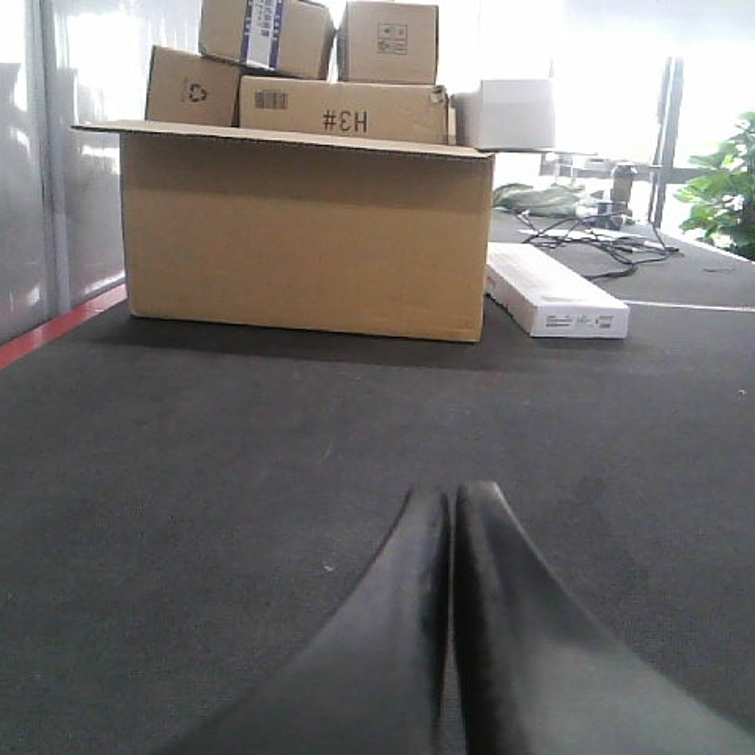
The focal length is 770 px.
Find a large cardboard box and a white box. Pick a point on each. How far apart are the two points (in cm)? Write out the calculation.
Large cardboard box: pixel (279, 228), depth ~ 94.6 cm
White box: pixel (510, 110), depth ~ 86.1 cm
Gap across the image ~ 29.9 cm
Depth gap = 94.6 - 86.1 = 8.5 cm
Distance = sqrt(gap across the image**2 + depth gap**2) = sqrt(29.9**2 + 8.5**2) = 31.1 cm
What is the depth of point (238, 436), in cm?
65.5
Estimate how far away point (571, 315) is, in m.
1.05
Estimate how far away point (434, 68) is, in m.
0.97
